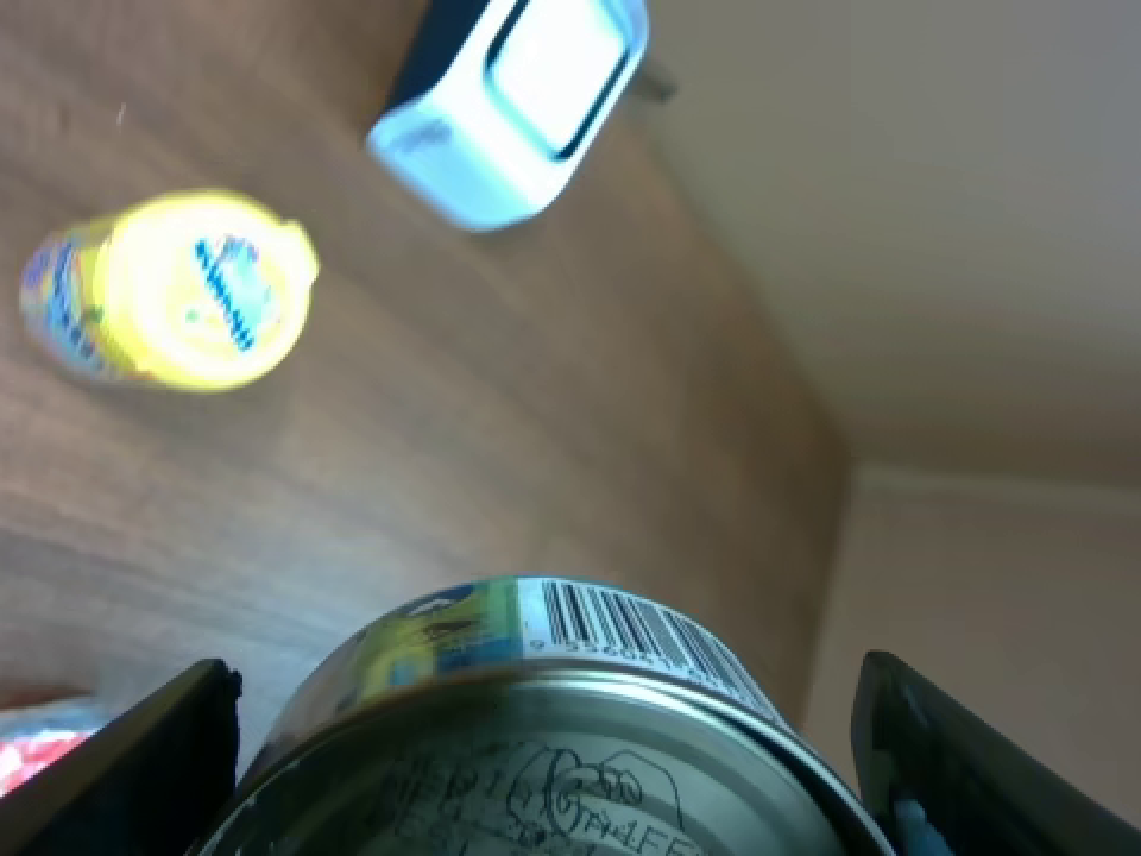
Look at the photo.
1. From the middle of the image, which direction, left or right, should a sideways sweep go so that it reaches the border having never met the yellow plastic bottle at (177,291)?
right
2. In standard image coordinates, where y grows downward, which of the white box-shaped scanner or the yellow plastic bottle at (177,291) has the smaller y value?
the white box-shaped scanner
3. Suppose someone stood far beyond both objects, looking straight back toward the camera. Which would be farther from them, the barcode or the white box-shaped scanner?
the barcode
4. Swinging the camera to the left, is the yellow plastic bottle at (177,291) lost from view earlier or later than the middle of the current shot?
later
